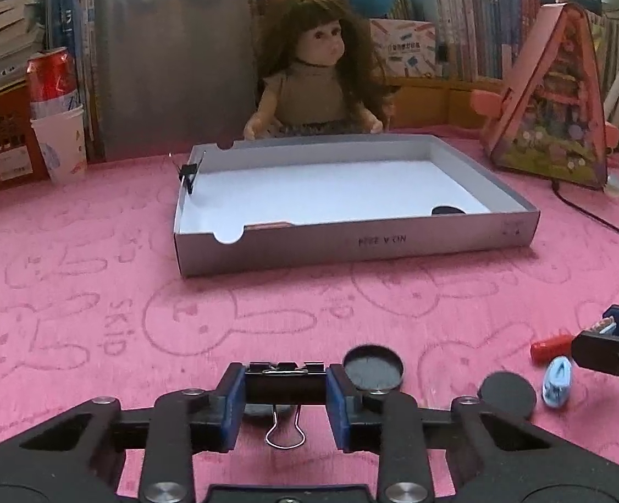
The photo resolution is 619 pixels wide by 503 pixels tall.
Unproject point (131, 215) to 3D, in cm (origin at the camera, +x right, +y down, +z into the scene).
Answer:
(-17.6, -3.8, 37.9)

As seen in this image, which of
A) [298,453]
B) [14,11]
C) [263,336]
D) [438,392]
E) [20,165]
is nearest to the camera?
[298,453]

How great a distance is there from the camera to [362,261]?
12.10 inches

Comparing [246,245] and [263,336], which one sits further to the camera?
[246,245]

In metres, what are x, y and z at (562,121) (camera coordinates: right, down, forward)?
(0.344, -0.180, 0.461)

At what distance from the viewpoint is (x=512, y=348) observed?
230mm

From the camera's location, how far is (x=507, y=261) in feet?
1.032

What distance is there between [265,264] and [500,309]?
0.559 feet

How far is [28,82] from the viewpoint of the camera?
395 millimetres

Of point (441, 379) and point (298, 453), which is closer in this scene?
point (298, 453)

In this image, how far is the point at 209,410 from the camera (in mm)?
103

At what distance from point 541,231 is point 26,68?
2.020 feet

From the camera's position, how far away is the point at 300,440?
176mm

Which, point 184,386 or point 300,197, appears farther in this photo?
point 300,197

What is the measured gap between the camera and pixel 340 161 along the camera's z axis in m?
0.498

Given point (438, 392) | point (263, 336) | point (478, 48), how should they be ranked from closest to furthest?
point (438, 392) → point (263, 336) → point (478, 48)

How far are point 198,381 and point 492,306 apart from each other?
0.651 feet

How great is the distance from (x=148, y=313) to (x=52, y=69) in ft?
1.213

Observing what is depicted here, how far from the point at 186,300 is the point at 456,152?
350 mm

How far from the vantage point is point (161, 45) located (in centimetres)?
51.1

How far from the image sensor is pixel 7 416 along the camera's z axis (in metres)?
0.169

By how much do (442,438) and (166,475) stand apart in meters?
0.068

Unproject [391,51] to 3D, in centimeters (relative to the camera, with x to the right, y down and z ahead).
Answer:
(13.1, -31.6, 58.8)
